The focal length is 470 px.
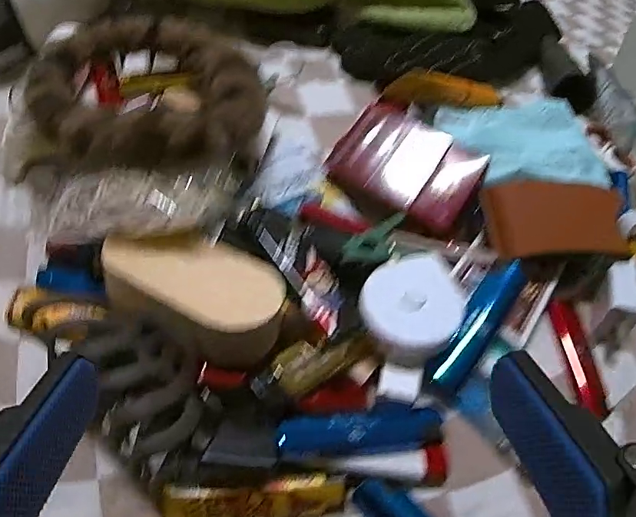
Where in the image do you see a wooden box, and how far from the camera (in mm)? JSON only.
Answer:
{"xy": [190, 302], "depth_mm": 185}

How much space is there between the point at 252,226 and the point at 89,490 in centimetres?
15.0

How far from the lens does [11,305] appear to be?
211 millimetres

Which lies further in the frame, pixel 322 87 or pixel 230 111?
pixel 322 87

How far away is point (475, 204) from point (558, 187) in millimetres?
55

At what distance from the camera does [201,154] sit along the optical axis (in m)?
0.227

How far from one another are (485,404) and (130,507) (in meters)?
0.176

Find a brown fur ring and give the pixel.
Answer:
(140, 94)

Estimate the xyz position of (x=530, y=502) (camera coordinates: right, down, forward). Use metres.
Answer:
(0.107, 0.122, 0.197)

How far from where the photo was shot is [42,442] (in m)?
0.080

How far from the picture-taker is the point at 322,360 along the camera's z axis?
0.209 m

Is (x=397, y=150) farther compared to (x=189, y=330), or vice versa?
(x=397, y=150)

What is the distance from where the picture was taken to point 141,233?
0.203 meters

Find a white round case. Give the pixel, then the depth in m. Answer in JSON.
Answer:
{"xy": [409, 306], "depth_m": 0.221}

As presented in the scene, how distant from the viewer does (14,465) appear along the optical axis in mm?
68

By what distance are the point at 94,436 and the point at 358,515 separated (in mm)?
125

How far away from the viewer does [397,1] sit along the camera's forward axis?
367 mm

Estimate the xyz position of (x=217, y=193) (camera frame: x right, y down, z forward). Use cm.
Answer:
(-4.9, -3.1, 22.5)

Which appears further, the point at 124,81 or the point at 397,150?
the point at 124,81

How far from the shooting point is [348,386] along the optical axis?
0.221 metres
